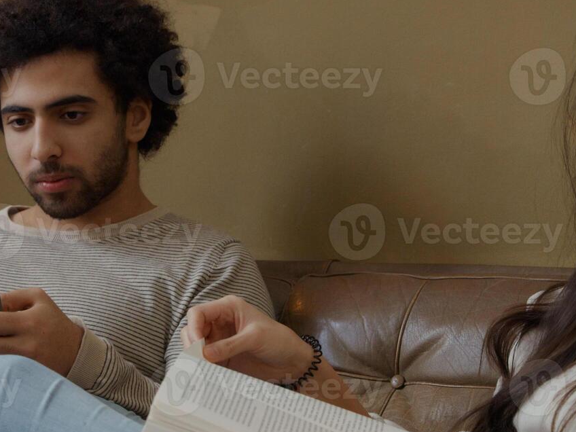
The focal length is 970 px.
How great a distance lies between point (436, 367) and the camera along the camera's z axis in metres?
1.60

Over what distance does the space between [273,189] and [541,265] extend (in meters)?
0.57

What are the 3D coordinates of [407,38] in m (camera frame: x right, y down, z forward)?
(0.23, -0.35, 1.90)

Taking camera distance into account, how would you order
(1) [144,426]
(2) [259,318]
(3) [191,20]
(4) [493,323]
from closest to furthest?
1. (1) [144,426]
2. (2) [259,318]
3. (4) [493,323]
4. (3) [191,20]

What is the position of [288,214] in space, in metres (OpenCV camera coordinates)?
(0.00, 0.00, 2.03)

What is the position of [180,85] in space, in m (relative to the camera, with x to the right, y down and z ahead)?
(-0.22, -0.26, 1.97)

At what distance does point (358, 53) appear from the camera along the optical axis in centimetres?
195

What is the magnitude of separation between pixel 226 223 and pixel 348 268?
39cm

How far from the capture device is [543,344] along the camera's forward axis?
1.22 meters

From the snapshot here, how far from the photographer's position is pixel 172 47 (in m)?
1.95

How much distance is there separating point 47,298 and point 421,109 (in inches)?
33.2

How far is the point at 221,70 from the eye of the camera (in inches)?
81.7

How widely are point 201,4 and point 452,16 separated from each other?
0.55 metres

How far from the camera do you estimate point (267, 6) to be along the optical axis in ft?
6.65

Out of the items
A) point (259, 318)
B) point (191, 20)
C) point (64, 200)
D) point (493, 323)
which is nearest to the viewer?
point (259, 318)

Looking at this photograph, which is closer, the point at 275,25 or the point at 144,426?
the point at 144,426

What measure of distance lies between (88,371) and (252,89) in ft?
2.76

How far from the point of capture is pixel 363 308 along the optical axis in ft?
5.51

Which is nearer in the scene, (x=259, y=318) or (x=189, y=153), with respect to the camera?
(x=259, y=318)

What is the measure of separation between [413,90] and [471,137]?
5.9 inches

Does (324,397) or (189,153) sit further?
(189,153)

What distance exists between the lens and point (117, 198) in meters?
1.81

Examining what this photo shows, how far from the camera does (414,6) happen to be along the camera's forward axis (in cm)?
189
